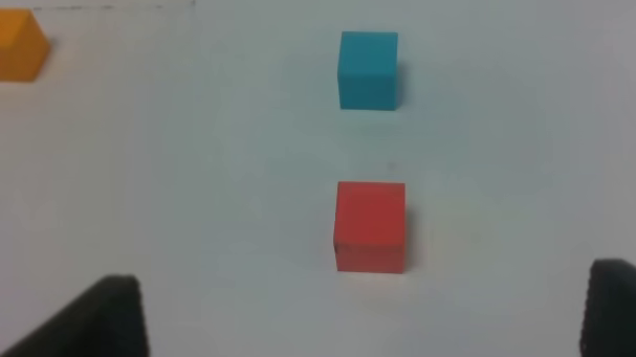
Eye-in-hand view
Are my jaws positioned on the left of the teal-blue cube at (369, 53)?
yes
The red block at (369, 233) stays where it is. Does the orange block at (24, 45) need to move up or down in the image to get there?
down
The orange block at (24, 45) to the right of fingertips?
no
